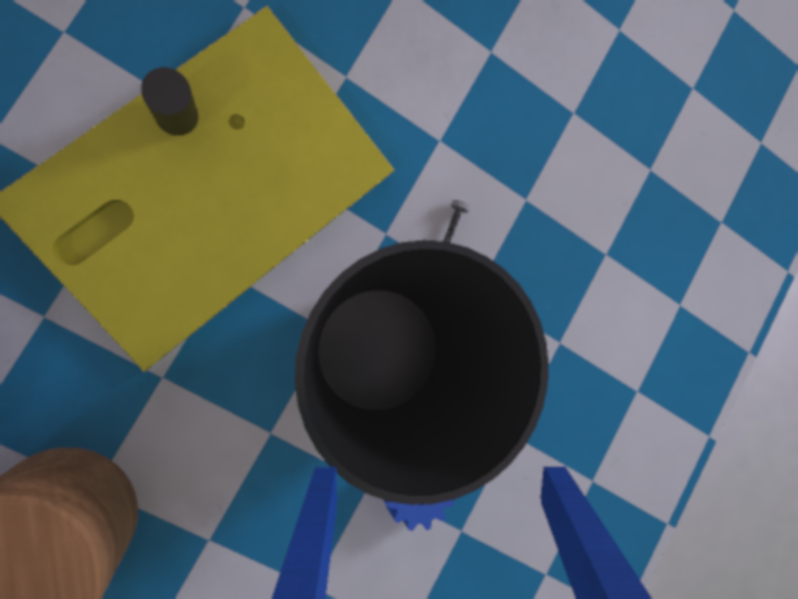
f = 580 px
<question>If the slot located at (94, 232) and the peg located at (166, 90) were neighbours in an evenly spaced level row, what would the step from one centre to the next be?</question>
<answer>approx. 6.1 centimetres</answer>
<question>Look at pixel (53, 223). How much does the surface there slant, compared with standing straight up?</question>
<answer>approx. 90°</answer>
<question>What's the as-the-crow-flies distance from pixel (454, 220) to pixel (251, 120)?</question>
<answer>approx. 10.6 centimetres</answer>
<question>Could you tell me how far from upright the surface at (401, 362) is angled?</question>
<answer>approx. 90°</answer>
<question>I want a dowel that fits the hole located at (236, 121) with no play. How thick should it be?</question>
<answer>approx. 0.7 centimetres</answer>
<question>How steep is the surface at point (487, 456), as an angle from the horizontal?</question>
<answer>approx. 81°</answer>
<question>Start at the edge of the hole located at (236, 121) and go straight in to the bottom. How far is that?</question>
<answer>approx. 0.3 centimetres</answer>
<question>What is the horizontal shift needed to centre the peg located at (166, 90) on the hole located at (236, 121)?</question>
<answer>approx. 2.5 centimetres</answer>
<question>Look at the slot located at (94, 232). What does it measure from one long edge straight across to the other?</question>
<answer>approx. 1.4 centimetres</answer>
